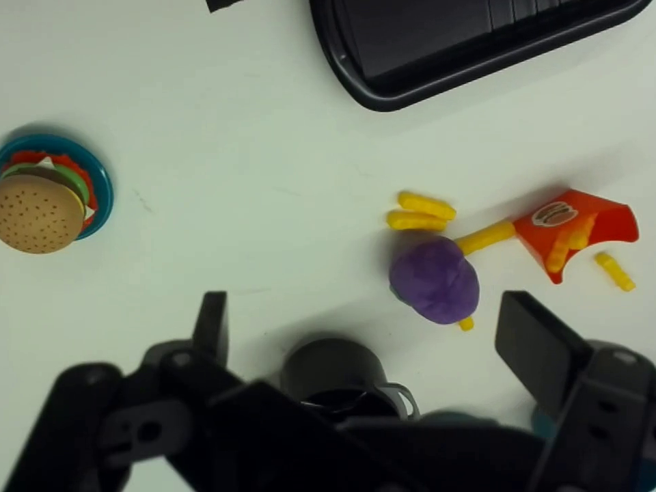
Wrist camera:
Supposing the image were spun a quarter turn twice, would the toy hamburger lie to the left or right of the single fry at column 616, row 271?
right

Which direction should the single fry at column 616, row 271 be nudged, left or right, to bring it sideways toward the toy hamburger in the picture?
left

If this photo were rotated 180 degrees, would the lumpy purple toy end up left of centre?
yes

